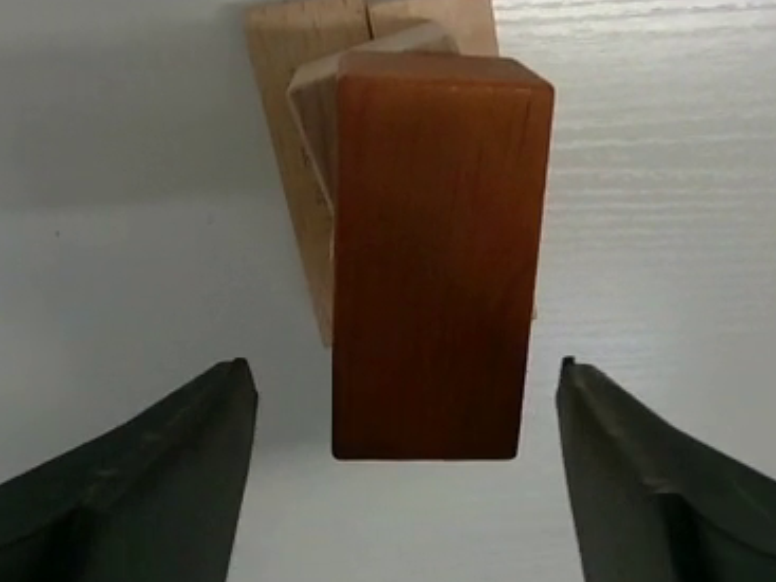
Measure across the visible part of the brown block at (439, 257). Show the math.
Real size ~ 2.9 cm
Opposite edges: (334, 255), (535, 260)
Size in pixels = sqrt((535 - 334)**2 + (260 - 255)**2) = 201 px
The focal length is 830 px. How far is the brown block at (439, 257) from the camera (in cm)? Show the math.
Depth = focal length * real size / size in pixels = 830 * 2.9 / 201 = 12.0 cm
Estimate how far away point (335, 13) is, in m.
0.164
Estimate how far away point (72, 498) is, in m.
0.084
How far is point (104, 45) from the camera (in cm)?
17.2
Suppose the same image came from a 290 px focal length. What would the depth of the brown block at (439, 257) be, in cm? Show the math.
Depth = focal length * real size / size in pixels = 290 * 2.9 / 201 = 4.2 cm
